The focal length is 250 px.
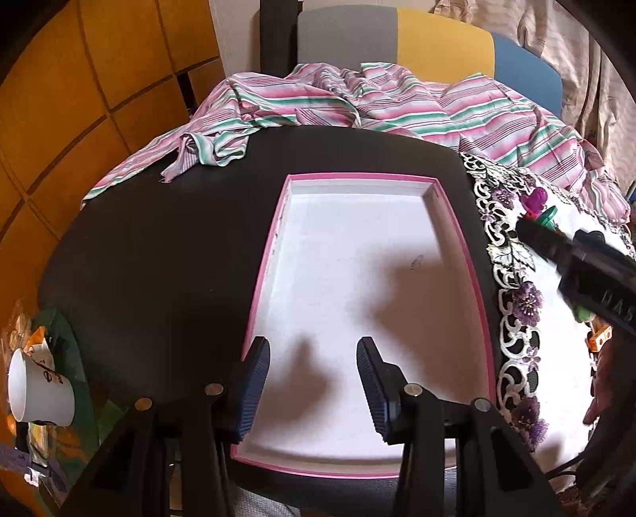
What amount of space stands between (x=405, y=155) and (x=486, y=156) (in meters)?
0.330

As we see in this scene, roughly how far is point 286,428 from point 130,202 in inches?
18.33

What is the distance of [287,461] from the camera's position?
142 millimetres

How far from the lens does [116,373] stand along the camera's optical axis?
0.191 metres

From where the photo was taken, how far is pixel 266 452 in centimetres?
14.8

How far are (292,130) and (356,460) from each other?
1.670ft

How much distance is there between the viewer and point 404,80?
500 millimetres

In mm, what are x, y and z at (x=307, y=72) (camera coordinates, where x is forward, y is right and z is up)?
(655, -17, 749)

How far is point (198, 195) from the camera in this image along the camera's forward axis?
329 mm

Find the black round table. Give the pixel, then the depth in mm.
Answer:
(158, 259), 269 mm

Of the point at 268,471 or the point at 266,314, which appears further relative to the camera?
the point at 266,314

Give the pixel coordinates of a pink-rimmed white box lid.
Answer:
[457, 222]

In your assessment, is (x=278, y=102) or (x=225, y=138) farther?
(x=278, y=102)

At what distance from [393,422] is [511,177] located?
471mm

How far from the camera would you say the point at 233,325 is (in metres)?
0.213

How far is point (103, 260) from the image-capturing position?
286 millimetres

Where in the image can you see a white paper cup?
(39, 387)

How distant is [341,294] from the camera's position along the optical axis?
0.710 feet

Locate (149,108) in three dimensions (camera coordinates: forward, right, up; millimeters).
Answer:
(584, -604, 627)

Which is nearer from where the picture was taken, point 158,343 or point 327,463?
point 327,463
